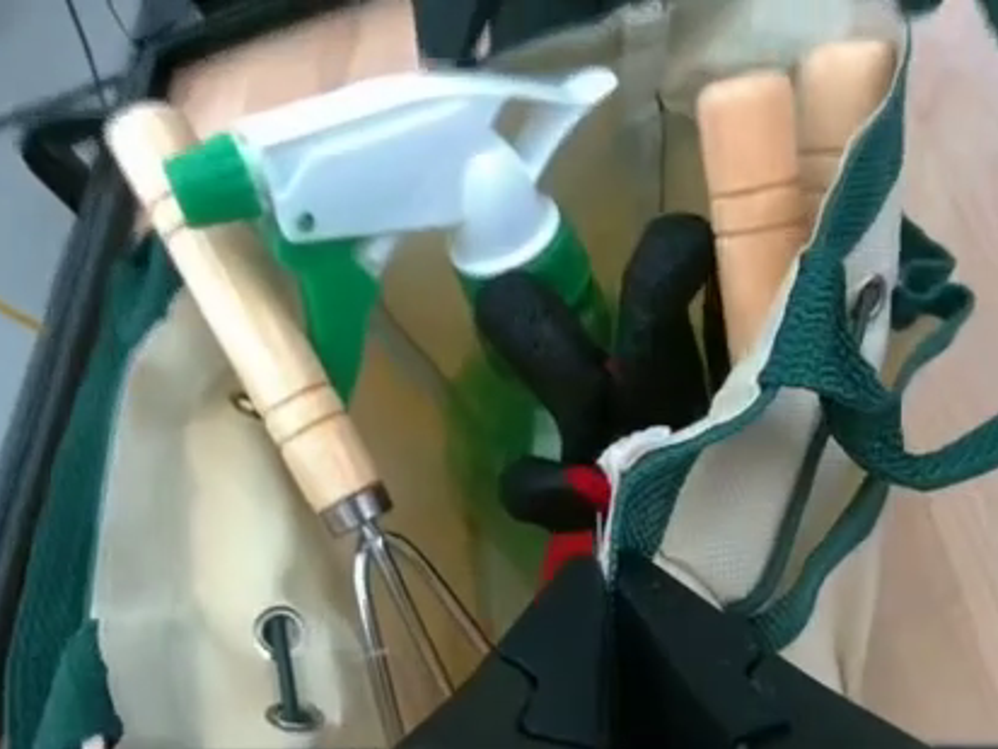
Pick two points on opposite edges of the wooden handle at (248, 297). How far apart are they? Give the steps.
Real span ≈ 1.3 cm
Opposite edges: (208, 320), (273, 284)
Span in the image = sqrt((273 - 208)^2 + (320 - 284)^2) = 74 px
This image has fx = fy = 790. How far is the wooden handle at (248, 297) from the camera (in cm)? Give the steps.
Distance = focal length * real span / span in the image = 790 * 1.3 / 74 = 13.9 cm
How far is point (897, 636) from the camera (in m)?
0.223
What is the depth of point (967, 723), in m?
0.208
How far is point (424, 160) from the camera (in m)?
0.136
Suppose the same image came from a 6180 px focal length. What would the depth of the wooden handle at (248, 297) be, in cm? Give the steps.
Distance = focal length * real span / span in the image = 6180 * 1.3 / 74 = 108.6 cm
